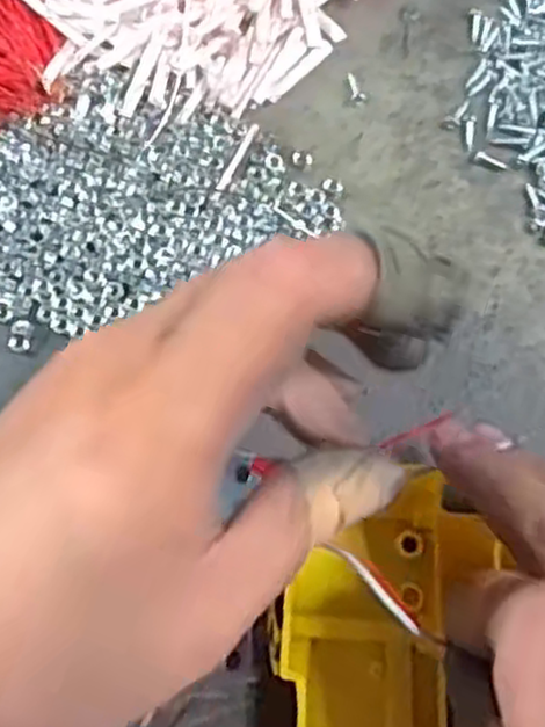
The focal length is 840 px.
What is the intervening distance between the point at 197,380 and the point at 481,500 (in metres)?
0.105

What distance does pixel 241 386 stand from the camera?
0.162 m

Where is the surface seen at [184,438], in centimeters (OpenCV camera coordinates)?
(-1.6, 1.3, 16.1)

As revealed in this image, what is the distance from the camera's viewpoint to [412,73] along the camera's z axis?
1.063 feet

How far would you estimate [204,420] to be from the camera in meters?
0.161

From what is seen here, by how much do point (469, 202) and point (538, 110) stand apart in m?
0.046

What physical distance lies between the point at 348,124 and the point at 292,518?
178 mm

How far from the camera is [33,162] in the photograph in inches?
12.39

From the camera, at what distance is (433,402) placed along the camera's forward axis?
305 mm

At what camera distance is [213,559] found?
0.608ft

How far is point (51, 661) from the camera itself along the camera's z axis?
17.1 cm

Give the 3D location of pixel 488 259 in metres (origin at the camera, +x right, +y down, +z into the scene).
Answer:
(0.081, -0.040, 0.314)

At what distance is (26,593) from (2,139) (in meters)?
0.203

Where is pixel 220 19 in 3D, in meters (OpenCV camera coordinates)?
(-0.021, -0.136, 0.313)

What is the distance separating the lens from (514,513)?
22.5 centimetres

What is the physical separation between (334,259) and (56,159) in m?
0.190

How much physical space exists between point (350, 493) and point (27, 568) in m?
0.075

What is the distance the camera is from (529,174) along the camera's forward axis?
1.032 ft
